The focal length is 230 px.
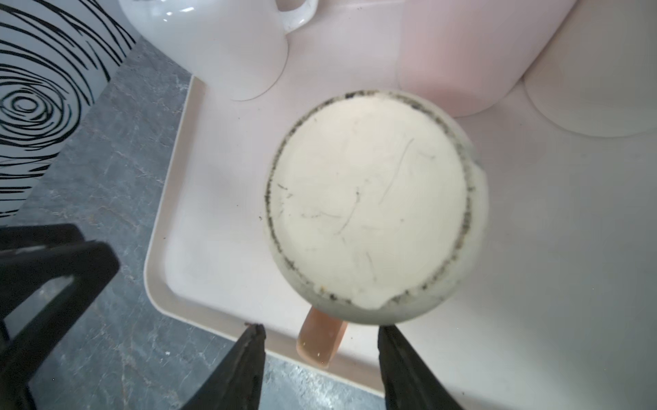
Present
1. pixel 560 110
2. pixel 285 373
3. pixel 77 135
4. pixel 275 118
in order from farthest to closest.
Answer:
pixel 77 135 → pixel 275 118 → pixel 285 373 → pixel 560 110

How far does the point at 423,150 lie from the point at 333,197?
33 mm

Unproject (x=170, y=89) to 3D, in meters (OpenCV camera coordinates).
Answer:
(-0.159, -0.113, 0.244)

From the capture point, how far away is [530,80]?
0.148 metres

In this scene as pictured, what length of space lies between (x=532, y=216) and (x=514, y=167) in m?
0.030

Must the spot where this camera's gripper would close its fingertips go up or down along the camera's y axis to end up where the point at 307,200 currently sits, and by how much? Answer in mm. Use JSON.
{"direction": "up", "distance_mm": 51}

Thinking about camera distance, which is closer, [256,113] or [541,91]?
[541,91]

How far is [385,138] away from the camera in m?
0.080

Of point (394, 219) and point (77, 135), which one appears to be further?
point (77, 135)

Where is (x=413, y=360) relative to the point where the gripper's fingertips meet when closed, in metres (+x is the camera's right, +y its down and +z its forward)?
(0.030, -0.005, -0.023)

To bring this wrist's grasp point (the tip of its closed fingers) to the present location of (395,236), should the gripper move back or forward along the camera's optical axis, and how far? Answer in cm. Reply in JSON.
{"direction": "back", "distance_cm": 2.3}

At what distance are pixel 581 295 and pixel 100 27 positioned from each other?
52.4cm

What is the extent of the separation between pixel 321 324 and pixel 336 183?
0.067 metres

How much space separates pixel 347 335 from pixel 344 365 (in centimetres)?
1.7

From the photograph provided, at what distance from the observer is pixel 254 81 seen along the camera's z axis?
0.632ft

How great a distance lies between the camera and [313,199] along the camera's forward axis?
8.2 cm

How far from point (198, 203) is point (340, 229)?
0.176m

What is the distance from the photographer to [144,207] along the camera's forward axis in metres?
0.227

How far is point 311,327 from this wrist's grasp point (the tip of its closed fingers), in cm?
1.7

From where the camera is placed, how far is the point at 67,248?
91 mm

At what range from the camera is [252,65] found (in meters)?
0.178

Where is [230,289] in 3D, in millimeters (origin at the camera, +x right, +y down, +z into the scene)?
(-73, 65, 186)

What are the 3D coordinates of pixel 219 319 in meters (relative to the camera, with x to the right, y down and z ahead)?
(-0.079, 0.086, 0.180)

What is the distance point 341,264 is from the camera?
7.3 centimetres

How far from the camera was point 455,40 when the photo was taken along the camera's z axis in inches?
4.46

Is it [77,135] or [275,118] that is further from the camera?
[77,135]

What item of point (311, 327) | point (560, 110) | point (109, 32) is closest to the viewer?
point (311, 327)
